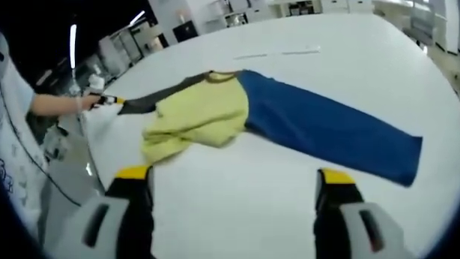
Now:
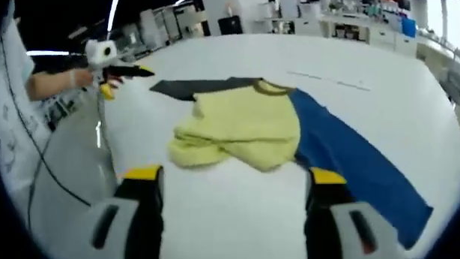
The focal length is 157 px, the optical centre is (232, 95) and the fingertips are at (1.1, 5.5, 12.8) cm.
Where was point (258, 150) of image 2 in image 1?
[212, 130]
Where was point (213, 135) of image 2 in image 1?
[171, 128]
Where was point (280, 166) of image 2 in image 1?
[234, 138]
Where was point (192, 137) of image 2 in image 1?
[155, 135]
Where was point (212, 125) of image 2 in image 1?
[170, 121]
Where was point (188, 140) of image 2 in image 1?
[152, 138]
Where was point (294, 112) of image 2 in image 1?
[242, 90]
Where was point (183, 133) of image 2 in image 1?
[147, 133]
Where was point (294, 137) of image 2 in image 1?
[243, 110]
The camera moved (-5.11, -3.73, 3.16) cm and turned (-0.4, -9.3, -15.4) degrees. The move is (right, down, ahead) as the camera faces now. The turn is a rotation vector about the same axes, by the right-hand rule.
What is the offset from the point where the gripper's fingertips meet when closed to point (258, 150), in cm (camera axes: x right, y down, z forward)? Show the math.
Match in image 1: (212, 130)
Lens distortion: too large to triangulate
Depth by eye ≈ 25.8 cm
Right of the camera ≈ 4.5 cm
Down from the camera ≈ 9.6 cm
Offset = (right, down, depth) - fingertips = (4.5, 9.6, 25.8) - (1.1, 5.5, 12.8) = (3.4, 4.1, 13.0) cm
If I closed now, would that point be between the fingertips? no
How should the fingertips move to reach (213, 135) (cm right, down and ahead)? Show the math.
Match in image 1: (171, 128)
Lens distortion: small
Without the rotation = (171, 128) rotated by (0.4, 9.3, 15.4) degrees = (193, 112)
Parallax in y = 112 - 135 = -23 px
Pixels from centre = 112 - 95 = 17 px
Depth = (focal length × move down - pixels from centre × move ahead) / parallax = (157 × (-3.73) - 17 × 3.16) / (-23) = (-585.61 - 53.72) / (-23) = -639.33 / (-23) = 27.8 cm
Right of the camera ≈ -3.4 cm
Down from the camera ≈ 7.3 cm
Offset = (right, down, depth) - fingertips = (-3.4, 7.3, 27.8) - (1.1, 5.5, 12.8) = (-4.5, 1.8, 15.0) cm
If I closed now, would that point be between the fingertips? no
